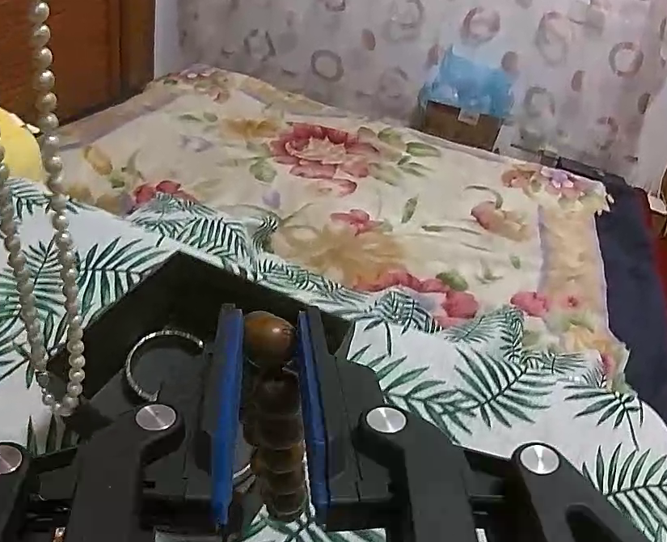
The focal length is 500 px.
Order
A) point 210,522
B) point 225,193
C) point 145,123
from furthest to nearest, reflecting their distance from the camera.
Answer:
1. point 145,123
2. point 225,193
3. point 210,522

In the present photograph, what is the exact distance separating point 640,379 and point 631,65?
4.892 ft

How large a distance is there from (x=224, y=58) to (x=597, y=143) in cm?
173.3

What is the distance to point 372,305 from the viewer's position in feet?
2.482

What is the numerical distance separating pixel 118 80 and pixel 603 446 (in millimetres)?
1455

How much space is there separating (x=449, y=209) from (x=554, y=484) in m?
1.067

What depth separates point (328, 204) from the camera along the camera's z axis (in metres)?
1.022

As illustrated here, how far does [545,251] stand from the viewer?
3.308ft

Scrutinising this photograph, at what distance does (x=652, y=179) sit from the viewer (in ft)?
6.153

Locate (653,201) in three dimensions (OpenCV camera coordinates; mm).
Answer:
(1405, -240, 1831)

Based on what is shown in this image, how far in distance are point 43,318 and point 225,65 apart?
6.933ft

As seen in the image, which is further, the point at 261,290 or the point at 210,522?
the point at 261,290

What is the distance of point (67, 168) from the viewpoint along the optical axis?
2.802 ft

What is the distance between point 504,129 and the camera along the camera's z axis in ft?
6.441

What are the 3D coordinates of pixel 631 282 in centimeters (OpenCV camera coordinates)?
(65.7, 4.8, 95.5)

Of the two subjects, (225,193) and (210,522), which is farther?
(225,193)

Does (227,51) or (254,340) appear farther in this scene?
(227,51)

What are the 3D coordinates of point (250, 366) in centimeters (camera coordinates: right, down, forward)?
(-2.0, 2.4, 12.1)

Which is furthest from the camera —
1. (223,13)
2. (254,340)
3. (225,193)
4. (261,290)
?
(223,13)

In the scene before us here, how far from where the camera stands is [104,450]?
7.1 cm

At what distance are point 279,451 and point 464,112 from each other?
1.865 metres

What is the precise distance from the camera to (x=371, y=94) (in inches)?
81.23

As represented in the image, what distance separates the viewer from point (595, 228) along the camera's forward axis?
3.688ft
